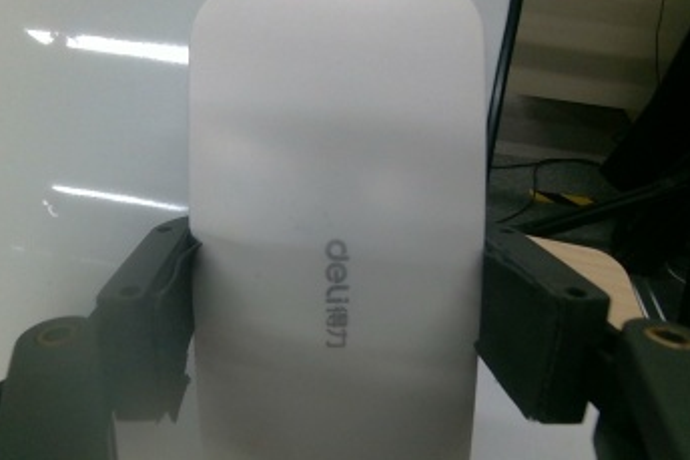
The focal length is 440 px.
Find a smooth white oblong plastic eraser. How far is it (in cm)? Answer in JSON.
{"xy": [339, 89], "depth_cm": 8.7}
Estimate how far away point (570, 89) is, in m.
1.32
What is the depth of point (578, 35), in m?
1.21
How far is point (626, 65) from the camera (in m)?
1.24
